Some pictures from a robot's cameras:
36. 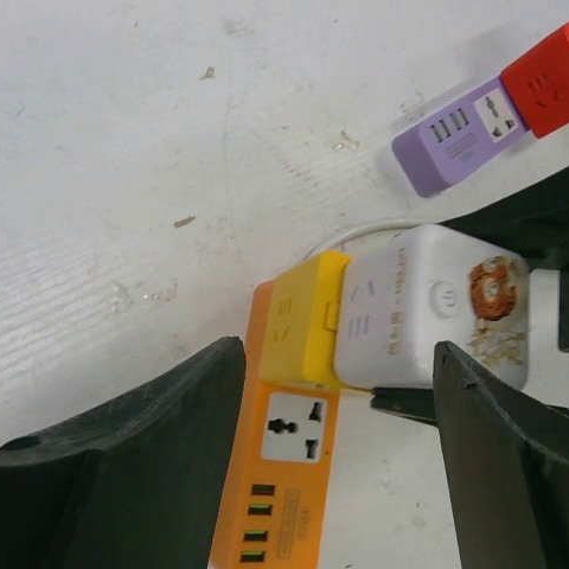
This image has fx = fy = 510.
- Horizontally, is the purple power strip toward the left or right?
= right
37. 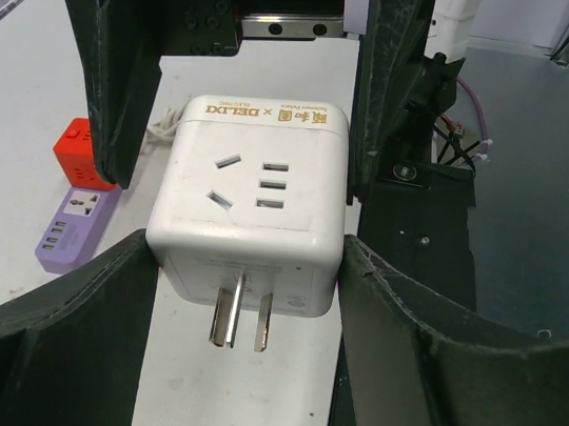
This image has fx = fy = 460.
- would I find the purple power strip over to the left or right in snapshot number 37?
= left
